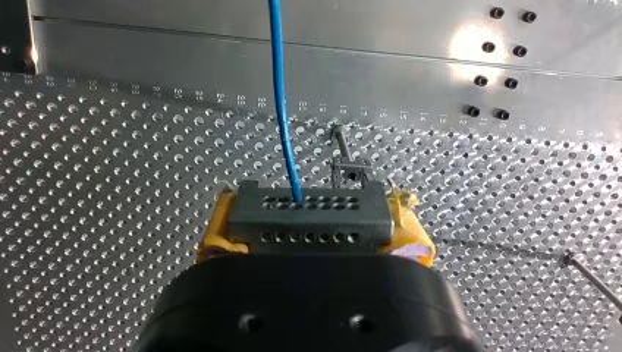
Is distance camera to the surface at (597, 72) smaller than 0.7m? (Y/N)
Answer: Y
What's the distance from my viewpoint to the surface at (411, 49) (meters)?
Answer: The camera sees the surface at (411, 49) at a depth of 0.432m.
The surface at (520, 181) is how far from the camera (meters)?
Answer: From where the picture was taken, the surface at (520, 181) is about 0.482m away.
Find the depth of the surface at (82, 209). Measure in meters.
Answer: By my estimate, the surface at (82, 209) is 0.489m from the camera.
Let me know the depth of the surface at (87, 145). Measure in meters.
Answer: By my estimate, the surface at (87, 145) is 0.469m from the camera.
